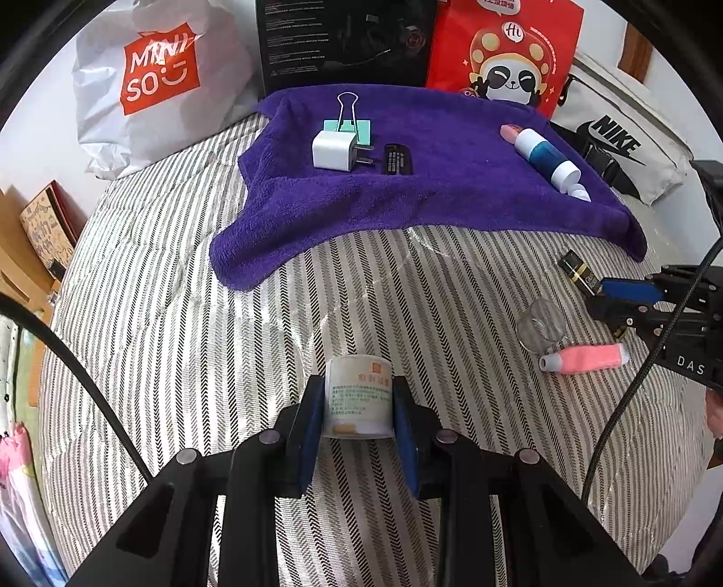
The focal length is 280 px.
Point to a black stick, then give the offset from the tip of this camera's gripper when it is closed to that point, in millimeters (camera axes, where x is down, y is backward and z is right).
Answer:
[396,159], offset (-151, -55, 30)

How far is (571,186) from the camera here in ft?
0.630

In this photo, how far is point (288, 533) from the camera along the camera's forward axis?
0.092 m

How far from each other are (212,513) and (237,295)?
117 mm

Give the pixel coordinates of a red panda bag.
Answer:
(504, 49)

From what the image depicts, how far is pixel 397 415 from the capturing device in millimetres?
97

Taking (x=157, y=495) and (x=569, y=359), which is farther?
(x=569, y=359)

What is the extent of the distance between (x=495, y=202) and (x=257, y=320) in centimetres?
16.2

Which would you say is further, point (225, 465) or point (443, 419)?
point (443, 419)

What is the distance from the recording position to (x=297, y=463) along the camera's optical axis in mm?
69

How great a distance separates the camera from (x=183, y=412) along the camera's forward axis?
11.5 centimetres

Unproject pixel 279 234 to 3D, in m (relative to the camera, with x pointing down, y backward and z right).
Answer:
(-0.043, -0.143, -0.042)

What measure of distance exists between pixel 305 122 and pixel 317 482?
28.7 cm

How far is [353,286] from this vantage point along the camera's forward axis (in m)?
0.152

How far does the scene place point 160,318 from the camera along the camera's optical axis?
0.459ft

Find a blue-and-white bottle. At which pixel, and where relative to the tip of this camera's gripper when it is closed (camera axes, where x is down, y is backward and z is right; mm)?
[545,156], offset (-193, -67, 190)

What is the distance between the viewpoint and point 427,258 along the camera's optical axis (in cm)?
16.3

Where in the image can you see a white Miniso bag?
[153, 86]

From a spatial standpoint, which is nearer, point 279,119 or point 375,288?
point 375,288

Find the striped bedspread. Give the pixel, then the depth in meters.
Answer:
[180, 339], 0.134 meters

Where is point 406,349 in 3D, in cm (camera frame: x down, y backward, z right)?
(1.8, -13.6, 2.5)

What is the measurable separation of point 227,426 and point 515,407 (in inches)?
5.67

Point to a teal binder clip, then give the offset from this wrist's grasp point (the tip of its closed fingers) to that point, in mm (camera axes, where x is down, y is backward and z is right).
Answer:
(346, 123), offset (-201, -72, -9)
